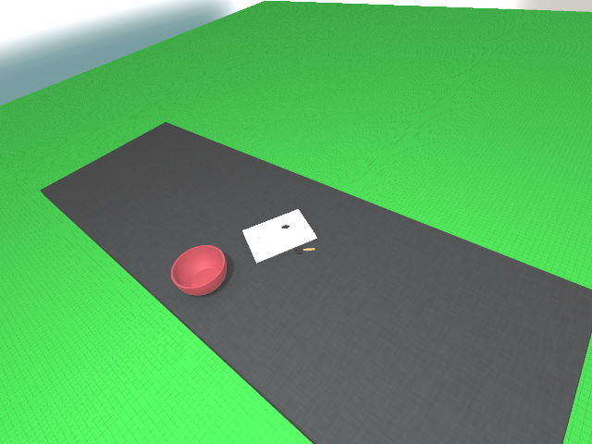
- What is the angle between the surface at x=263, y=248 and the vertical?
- 90 deg
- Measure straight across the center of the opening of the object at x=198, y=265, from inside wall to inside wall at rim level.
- 0.115 m
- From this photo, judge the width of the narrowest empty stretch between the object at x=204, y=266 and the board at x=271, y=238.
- 0.072 m
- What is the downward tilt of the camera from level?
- 44 deg
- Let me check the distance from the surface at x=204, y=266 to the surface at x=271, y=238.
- 0.179 m
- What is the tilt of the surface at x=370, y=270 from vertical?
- 90 deg
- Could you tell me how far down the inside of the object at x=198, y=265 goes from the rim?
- 0.056 m
